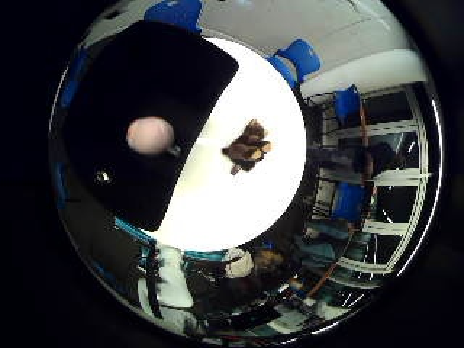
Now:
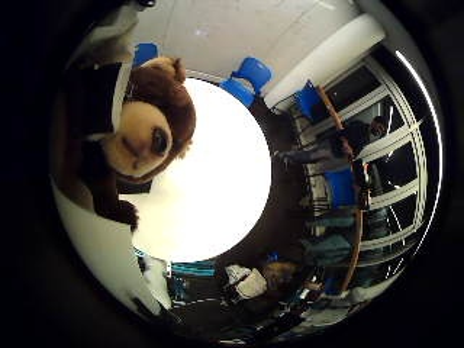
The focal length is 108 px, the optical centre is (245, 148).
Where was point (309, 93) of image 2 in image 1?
[349, 98]
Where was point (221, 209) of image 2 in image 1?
[251, 204]
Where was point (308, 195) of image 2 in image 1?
[313, 194]
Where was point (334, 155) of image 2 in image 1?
[353, 168]
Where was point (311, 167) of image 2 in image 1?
[323, 169]
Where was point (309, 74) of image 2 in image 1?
[354, 79]
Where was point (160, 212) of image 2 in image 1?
[187, 202]
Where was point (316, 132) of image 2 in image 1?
[340, 137]
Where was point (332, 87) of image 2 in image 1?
[370, 99]
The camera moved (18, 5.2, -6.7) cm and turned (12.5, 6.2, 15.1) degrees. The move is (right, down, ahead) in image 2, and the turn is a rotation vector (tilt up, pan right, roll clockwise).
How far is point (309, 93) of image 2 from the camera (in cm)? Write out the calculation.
Match in image 1: (349, 98)
Lens distortion: too large to triangulate
Depth ≈ 134.3 cm
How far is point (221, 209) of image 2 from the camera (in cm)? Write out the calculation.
Match in image 1: (251, 204)
Lens distortion: too large to triangulate
Depth ≈ 47.3 cm
